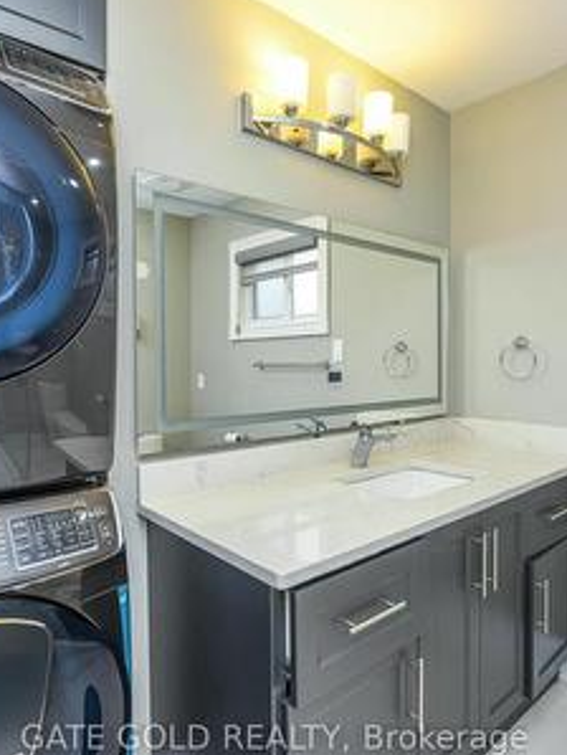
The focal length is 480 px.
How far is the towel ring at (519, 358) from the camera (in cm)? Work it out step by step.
Edge pixels: (508, 342), (532, 377)
True size: about 18.6 cm
Size in pixels = sqrt((532 - 508)^2 + (377 - 342)^2) = 42 px
Distance = focal length * true size / size in pixels = 480 * 18.6 / 42 = 212.6 cm
